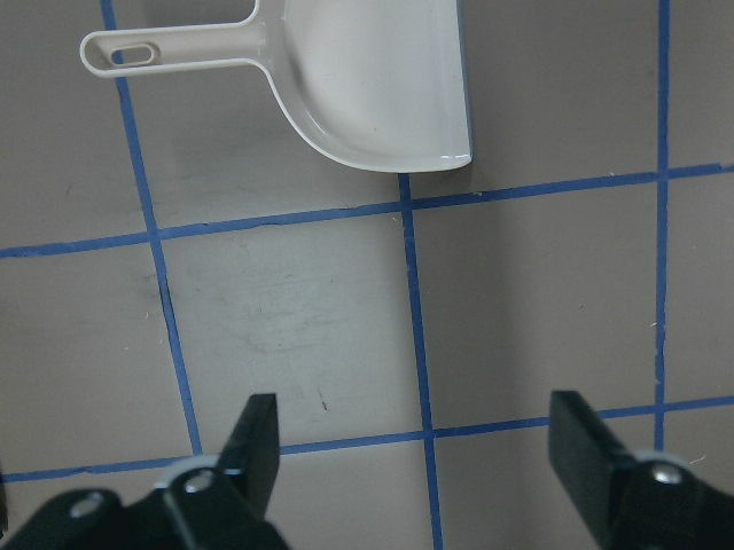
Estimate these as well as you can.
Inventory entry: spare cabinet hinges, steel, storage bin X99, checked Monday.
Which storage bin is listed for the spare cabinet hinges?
Bin X99

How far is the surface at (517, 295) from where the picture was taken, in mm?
around 518 millimeters

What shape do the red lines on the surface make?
The lines are blue, and they form a grid.

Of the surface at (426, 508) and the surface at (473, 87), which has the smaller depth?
the surface at (473, 87)

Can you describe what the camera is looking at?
A pale, off-white dustpan with a hole in its handle lies near the top of the view on a flat grey surface. Blue lines cross the surface in a grid. Two dark gripper fingers show at the bottom, with nothing held between them.

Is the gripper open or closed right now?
It is open.

